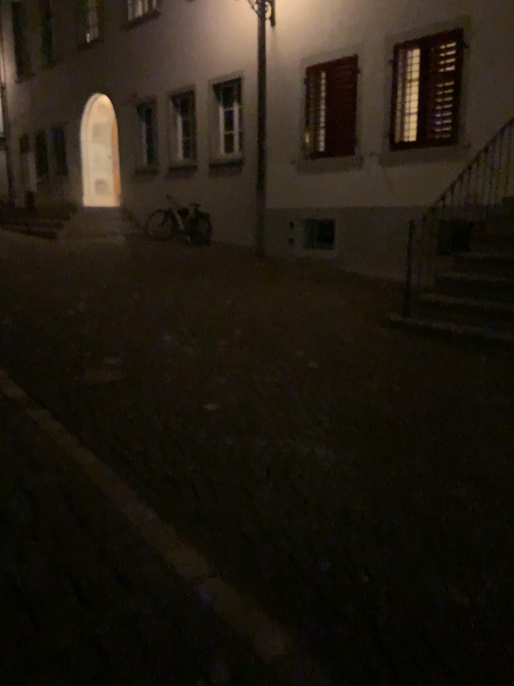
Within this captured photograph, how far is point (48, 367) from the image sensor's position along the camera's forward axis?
4410 millimetres

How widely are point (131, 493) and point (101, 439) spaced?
1.99 ft

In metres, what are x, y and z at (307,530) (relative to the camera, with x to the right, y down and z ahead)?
(0.23, 0.85, 2.52)

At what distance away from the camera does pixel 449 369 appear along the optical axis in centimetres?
471

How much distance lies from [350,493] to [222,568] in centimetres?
84

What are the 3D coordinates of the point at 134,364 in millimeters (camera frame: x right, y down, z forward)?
(-959, 228, 4535)

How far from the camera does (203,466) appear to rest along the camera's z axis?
9.93 feet

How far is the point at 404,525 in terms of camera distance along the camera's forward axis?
8.49ft

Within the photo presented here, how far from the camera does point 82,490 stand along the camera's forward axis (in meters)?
2.72

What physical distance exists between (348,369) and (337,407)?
816mm

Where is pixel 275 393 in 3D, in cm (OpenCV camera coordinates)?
(14, 41, 403)

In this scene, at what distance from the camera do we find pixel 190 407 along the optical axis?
3752 millimetres

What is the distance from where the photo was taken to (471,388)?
430 cm

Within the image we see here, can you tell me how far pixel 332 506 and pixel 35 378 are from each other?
8.17 ft

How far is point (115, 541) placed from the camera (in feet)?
7.77

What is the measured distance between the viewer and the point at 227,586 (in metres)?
2.14
